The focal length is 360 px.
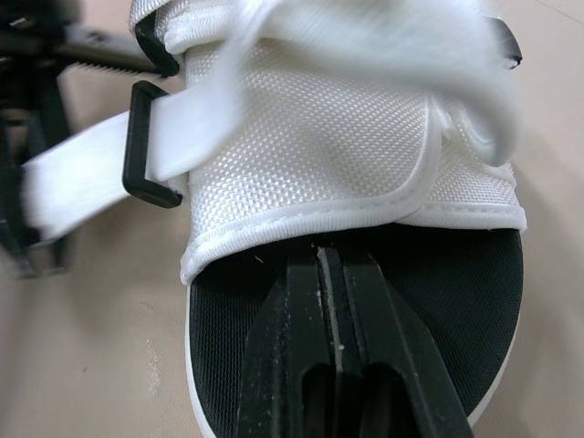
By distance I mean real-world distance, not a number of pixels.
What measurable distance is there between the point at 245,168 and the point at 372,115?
35 mm

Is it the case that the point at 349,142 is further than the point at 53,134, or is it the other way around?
the point at 53,134

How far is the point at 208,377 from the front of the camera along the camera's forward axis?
3.48 inches

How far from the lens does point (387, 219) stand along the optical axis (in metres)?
0.083

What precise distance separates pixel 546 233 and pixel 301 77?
10.6 cm

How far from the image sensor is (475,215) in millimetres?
95

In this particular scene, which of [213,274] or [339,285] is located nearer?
[339,285]

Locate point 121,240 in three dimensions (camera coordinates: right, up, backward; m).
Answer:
(-0.065, -0.007, -0.134)

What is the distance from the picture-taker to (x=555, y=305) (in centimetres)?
11.2

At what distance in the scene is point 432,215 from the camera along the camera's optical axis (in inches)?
3.53

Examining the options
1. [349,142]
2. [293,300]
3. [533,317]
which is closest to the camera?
[293,300]

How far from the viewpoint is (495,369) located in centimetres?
8.9

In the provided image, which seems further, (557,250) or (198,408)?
(557,250)

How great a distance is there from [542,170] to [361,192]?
109 mm

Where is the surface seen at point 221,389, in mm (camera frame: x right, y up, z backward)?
(-17, -40, -85)

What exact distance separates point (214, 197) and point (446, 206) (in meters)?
0.059

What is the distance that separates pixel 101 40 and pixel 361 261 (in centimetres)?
13.0

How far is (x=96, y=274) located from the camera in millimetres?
129

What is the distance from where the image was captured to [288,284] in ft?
0.235

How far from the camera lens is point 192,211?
90 mm

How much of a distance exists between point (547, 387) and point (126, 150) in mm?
130

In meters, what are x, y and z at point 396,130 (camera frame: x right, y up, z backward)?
(0.026, 0.023, -0.090)

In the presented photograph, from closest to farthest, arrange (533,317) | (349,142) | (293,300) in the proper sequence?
1. (293,300)
2. (349,142)
3. (533,317)
